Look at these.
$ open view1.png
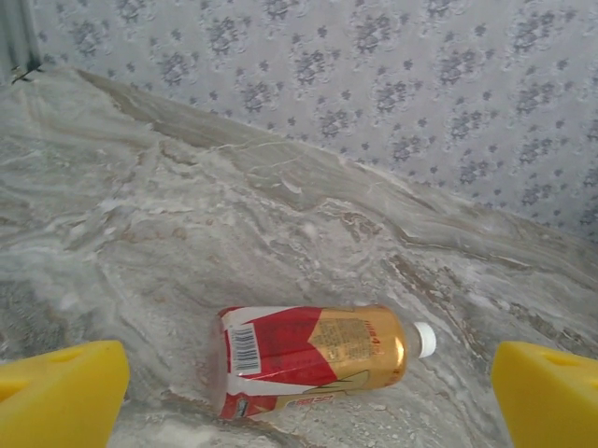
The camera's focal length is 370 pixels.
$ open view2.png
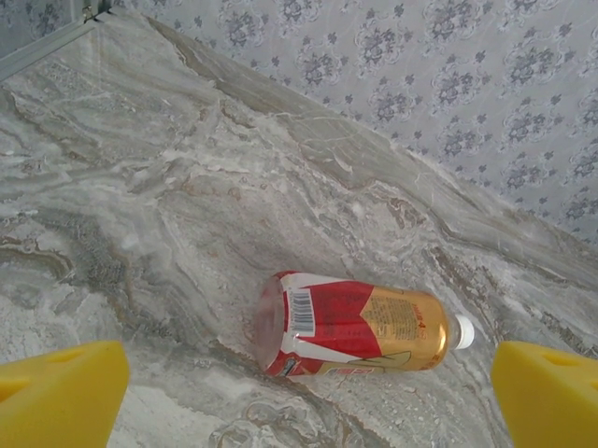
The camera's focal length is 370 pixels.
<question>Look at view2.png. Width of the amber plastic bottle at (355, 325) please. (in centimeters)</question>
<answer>Something like 6.1cm.</answer>
